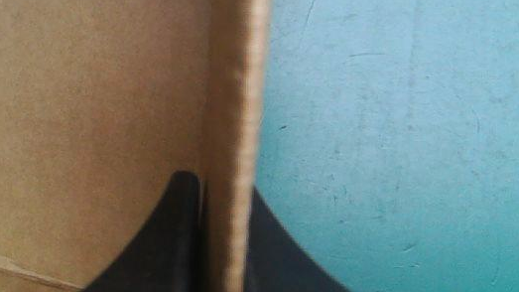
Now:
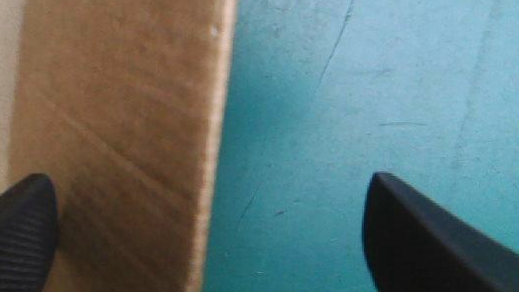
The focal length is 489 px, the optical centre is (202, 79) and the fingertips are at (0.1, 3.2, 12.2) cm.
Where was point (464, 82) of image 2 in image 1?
[409, 21]
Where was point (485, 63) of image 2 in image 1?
[422, 6]
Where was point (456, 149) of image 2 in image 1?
[410, 71]
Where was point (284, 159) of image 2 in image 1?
[283, 85]
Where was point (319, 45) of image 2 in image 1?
[302, 0]
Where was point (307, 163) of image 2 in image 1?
[300, 87]
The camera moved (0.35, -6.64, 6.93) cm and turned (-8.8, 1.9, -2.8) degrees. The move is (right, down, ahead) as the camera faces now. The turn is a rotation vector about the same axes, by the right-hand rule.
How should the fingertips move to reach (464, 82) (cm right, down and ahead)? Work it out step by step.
Match in image 1: (409, 21)
Lens distortion: small
Corrected for the turn = (409, 21) rotated by (8.8, -1.9, 2.8) degrees = (400, -46)
Disparity in y = -46 - 82 = -128 px
Pixels from centre = -46 - 79 = -125 px
Depth = (focal length × move down - pixels from centre × move ahead) / disparity = (489 × (-6.64) - (-125) × 6.93) / (-128) = (-3246.96 - (-866.25)) / (-128) = -2380.71 / (-128) = 18.6 cm
Right of the camera = (x - centre x) × depth / focal length = (464 - 202) × 18.6 / 489 = 10.0 cm
Down from the camera = (y - centre y) × depth / focal length = (82 - 79) × 18.6 / 489 = 0.1 cm
Offset = (right, down, depth) - fingertips = (10.0, 0.1, 18.6) - (0.1, 3.2, 12.2) = (9.9, -3.1, 6.4) cm
Would the fingertips close on that exact spot? no
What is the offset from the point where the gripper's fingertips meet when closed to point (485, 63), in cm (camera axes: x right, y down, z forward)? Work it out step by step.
Match in image 1: (422, 6)
Lens distortion: small
Corrected for the turn = (422, 6) rotated by (8.8, -1.9, 2.8) degrees = (415, -61)
Disparity in y = -61 - 63 = -124 px
Pixels from centre = -61 - 79 = -140 px
Depth = (focal length × move down - pixels from centre × move ahead) / disparity = (489 × (-6.64) - (-140) × 6.93) / (-124) = (-3246.96 - (-970.2)) / (-124) = -2276.76 / (-124) = 18.4 cm
Right of the camera = (x - centre x) × depth / focal length = (485 - 202) × 18.4 / 489 = 10.6 cm
Down from the camera = (y - centre y) × depth / focal length = (63 - 79) × 18.4 / 489 = -0.6 cm
Offset = (right, down, depth) - fingertips = (10.6, -0.6, 18.4) - (0.1, 3.2, 12.2) = (10.5, -3.8, 6.2) cm
Would the fingertips close on that exact spot? no
